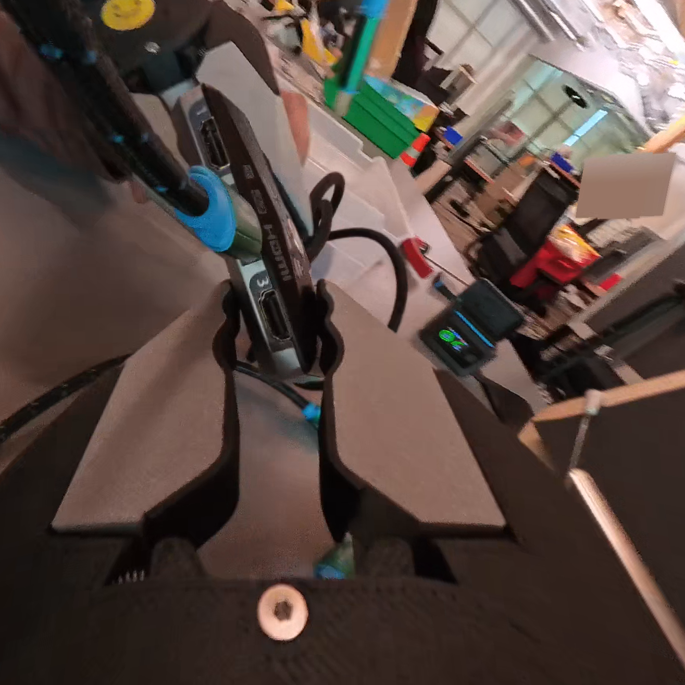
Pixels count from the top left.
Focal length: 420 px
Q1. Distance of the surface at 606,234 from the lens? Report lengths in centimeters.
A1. approx. 460.5 centimeters

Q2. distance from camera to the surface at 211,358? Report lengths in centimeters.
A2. approx. 9.4 centimeters

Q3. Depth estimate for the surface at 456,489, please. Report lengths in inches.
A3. approx. 2.9 inches

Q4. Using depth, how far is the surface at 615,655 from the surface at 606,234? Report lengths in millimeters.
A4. approx. 5327 millimeters

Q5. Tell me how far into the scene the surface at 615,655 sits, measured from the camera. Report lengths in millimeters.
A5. approx. 57 millimeters

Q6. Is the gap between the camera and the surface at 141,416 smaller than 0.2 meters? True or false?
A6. true

